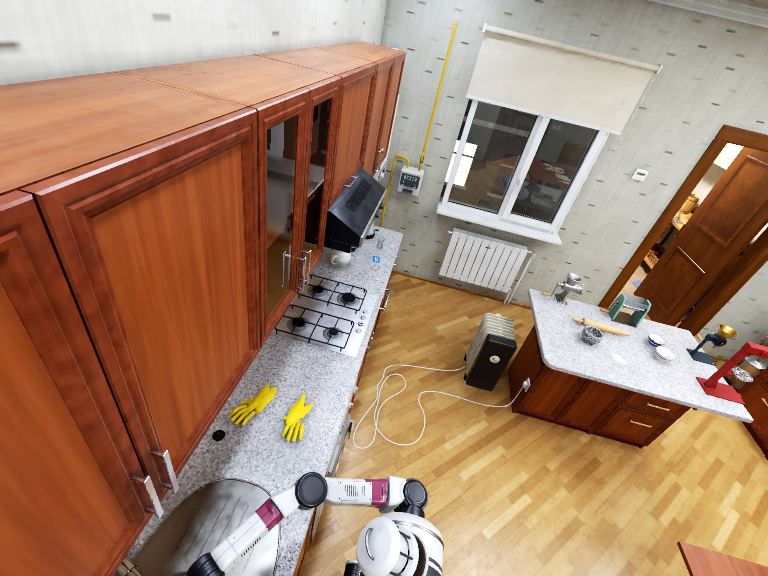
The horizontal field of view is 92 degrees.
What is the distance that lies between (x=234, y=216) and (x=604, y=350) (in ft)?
8.487

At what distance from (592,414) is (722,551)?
1.094 m

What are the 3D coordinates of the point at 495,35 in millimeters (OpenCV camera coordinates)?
(865, -1960, 2887)

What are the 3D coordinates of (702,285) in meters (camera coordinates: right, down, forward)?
(3.427, -0.027, 4.002)

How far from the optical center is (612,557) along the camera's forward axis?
2342mm

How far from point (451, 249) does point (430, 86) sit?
1566 millimetres

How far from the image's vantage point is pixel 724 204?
13.029 ft

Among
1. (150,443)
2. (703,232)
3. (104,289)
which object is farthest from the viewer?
(703,232)

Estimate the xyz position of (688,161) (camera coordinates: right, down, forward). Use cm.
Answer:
(262.5, -109.1, 320.7)

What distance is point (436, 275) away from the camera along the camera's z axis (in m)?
4.334

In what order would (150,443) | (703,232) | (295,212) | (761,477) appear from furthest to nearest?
(703,232) → (761,477) → (295,212) → (150,443)

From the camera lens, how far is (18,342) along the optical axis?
1.329 feet

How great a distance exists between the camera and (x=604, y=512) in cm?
256.5

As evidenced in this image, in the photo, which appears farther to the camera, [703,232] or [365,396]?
[703,232]

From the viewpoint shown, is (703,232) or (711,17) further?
(703,232)

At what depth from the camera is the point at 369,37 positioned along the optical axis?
8.996 ft

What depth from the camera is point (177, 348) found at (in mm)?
721

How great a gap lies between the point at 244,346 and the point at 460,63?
307.8 centimetres

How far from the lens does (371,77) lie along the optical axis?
1.737 meters

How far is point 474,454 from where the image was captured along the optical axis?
272.9 centimetres

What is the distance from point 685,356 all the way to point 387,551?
9.259ft

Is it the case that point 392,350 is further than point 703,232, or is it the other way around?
point 703,232

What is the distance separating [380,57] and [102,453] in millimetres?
2057
